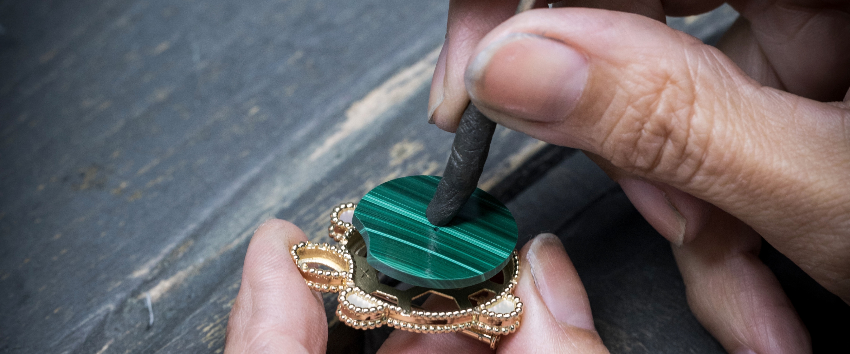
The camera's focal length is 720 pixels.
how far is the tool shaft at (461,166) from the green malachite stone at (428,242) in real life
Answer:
~1.1 centimeters.
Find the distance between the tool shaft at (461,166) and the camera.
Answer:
~8.6 centimeters.
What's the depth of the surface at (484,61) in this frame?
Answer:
~7.6 centimeters.
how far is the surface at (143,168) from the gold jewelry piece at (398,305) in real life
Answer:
~6.6 centimeters.
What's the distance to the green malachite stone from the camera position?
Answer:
~9.0 centimeters.
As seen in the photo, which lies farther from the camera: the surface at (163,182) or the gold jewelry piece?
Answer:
The surface at (163,182).
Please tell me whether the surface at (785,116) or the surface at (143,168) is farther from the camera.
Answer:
The surface at (143,168).
